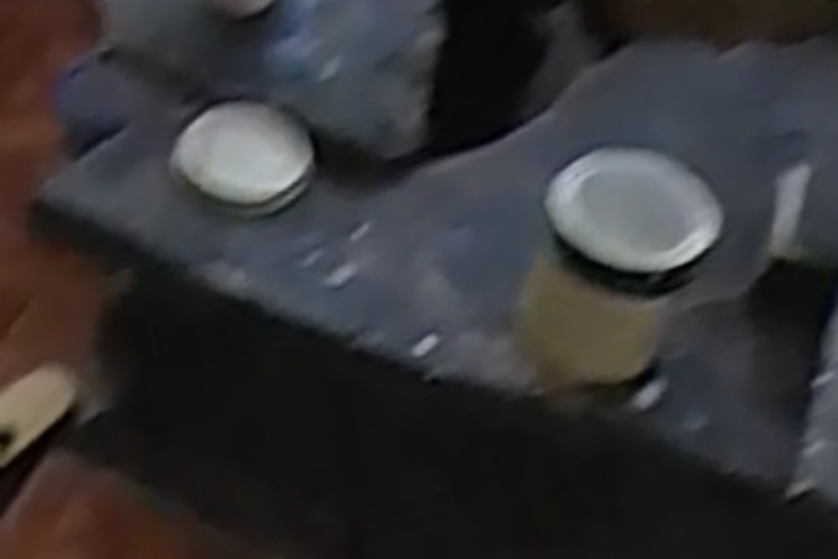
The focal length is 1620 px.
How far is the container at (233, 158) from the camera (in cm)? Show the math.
Edge pixels: (169, 158), (314, 158)
True size ≈ 11.9 cm
Apparent size = 314 − 169 = 145 px
Distance = focal length × true size ÷ apparent size = 1620 × 11.9 ÷ 145 = 133.0 cm
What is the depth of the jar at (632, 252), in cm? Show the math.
Edge pixels: (615, 146), (615, 385)
True size ≈ 17.3 cm
Apparent size = 385 − 146 = 239 px
Distance = focal length × true size ÷ apparent size = 1620 × 17.3 ÷ 239 = 117.3 cm
